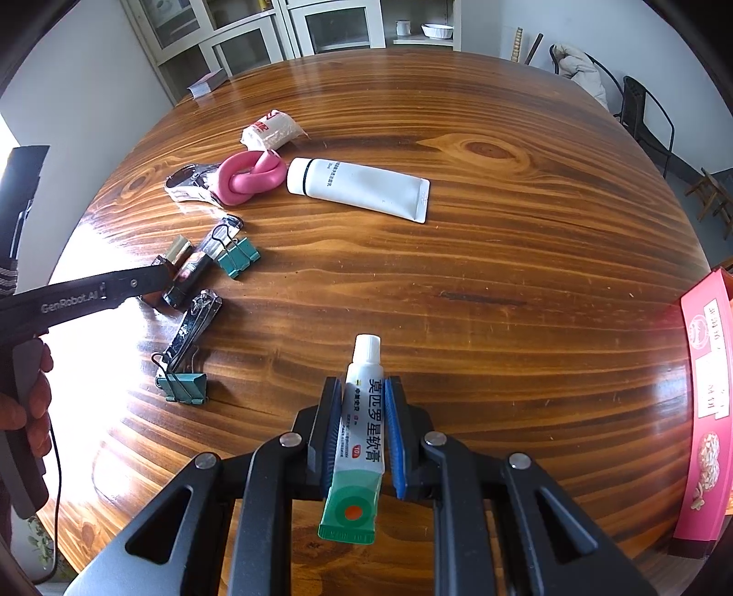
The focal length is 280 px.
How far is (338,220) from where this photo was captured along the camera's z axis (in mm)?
187

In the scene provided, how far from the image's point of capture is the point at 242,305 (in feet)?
0.555

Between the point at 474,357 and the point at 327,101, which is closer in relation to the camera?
the point at 474,357

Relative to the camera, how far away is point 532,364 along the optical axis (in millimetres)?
132

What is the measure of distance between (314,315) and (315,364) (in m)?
0.029

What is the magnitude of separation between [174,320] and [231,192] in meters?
0.107

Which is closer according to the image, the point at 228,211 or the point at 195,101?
the point at 228,211

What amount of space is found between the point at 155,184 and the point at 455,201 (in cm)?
35.7

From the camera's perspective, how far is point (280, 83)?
1.143 feet

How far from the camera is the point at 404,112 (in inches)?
9.67

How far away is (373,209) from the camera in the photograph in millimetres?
182

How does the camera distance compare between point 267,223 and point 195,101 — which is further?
point 195,101

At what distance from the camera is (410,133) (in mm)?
226

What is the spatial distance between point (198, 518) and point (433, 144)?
28.1 centimetres

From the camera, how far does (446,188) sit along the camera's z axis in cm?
18.9

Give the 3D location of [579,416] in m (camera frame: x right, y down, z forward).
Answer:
(0.123, 0.058, 0.115)

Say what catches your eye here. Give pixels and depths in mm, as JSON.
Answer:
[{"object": "small soft white-and-green cream tube", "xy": [360, 439], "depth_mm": 96}]

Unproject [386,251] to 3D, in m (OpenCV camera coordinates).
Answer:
(0.017, -0.038, 0.171)
